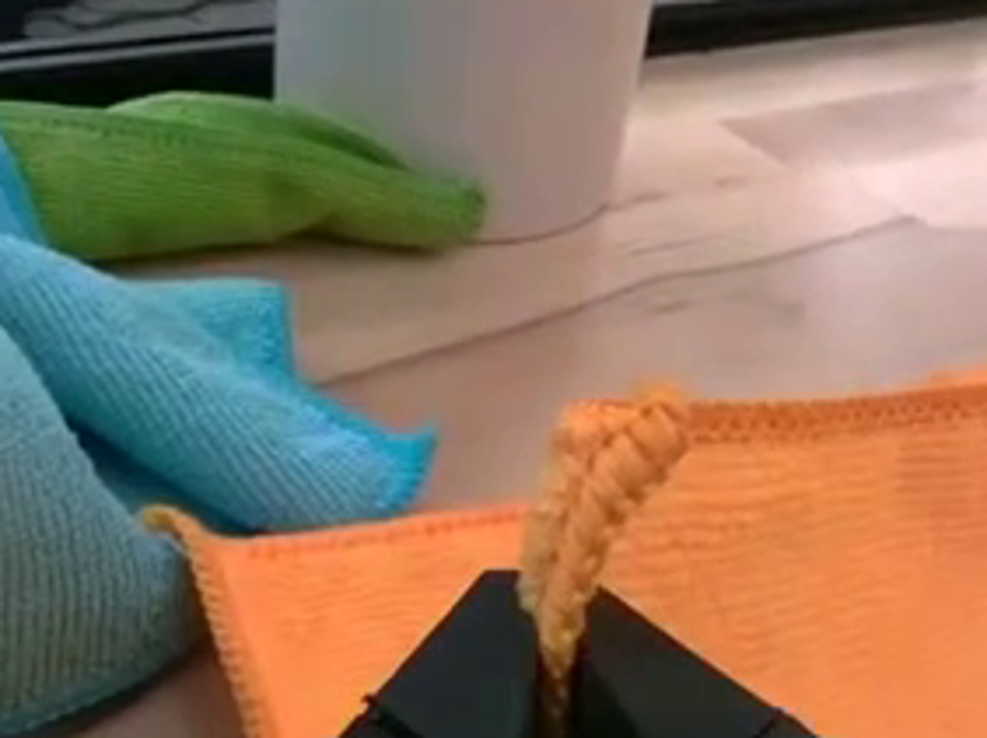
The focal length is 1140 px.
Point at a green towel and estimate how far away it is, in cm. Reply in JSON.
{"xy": [162, 173], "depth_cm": 25.5}
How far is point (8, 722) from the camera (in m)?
0.15
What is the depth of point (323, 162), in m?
0.27
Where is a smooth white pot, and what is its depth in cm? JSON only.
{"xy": [460, 43], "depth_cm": 26.3}
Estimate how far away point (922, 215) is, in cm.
33.7
